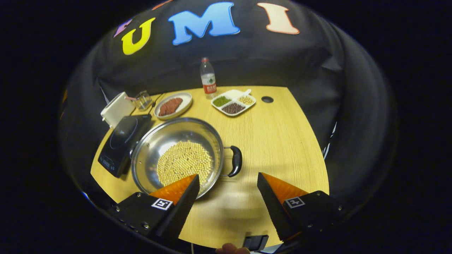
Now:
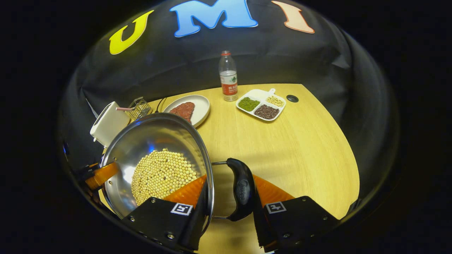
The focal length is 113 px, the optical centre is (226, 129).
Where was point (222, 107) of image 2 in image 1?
[201, 103]
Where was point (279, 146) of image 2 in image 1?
[231, 137]
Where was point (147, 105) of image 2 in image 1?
[149, 98]
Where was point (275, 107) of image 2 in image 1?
[243, 105]
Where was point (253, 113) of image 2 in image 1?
[220, 108]
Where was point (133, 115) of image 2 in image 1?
[137, 104]
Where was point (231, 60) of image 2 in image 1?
[209, 65]
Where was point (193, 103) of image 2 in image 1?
[181, 99]
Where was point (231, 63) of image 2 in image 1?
[209, 67]
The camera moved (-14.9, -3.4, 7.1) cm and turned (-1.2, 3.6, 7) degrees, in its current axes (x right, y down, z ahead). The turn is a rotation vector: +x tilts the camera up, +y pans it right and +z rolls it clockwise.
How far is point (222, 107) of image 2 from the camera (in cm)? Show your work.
In image 1: (201, 103)
Lens distortion: too large to triangulate
Depth: about 43.3 cm
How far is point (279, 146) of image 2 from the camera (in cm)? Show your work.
In image 1: (231, 137)
Lens distortion: too large to triangulate
Depth: about 28.5 cm
